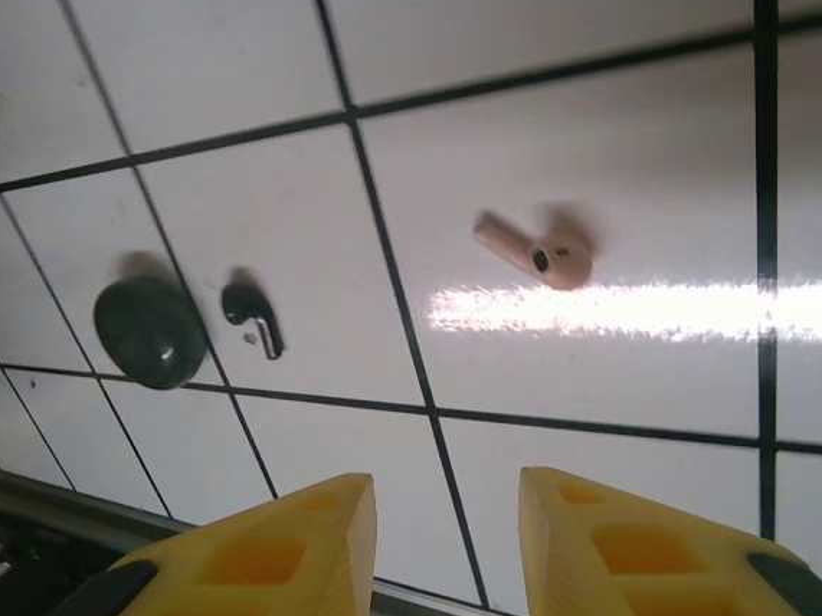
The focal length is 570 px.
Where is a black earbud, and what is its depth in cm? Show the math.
Position in the image: (242, 300)
Edge pixels: (224, 287), (283, 343)
Size in pixels = sqrt((283 - 224)^2 + (343 - 287)^2) = 81 px
Physical size: about 2.9 cm
Distance from the camera = focal length * physical size / size in pixels = 570 * 2.9 / 81 = 20.4 cm
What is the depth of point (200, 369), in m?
0.246
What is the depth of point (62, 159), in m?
0.223
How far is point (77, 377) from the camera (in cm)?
30.3
